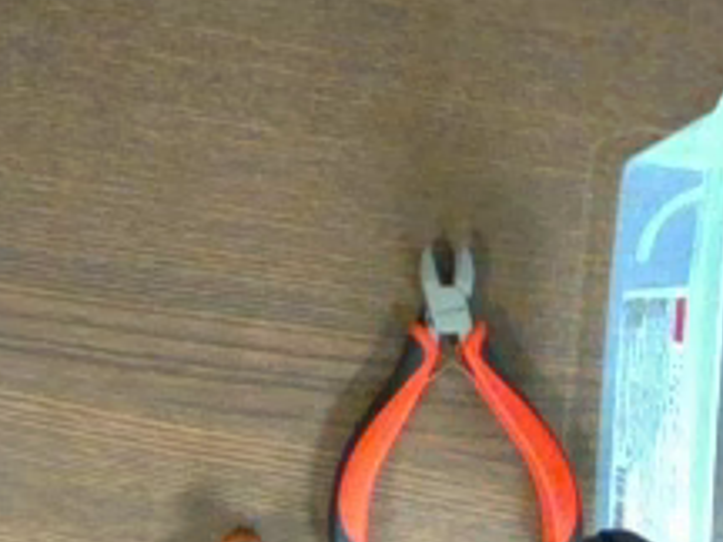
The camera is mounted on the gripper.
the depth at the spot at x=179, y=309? 36.5 cm
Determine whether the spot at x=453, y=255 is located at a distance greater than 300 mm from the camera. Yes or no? yes
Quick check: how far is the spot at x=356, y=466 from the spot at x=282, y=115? 11.9 cm
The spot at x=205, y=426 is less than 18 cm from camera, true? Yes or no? no
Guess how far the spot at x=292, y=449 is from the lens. 36.8 cm
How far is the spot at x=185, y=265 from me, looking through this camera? 36.6 cm
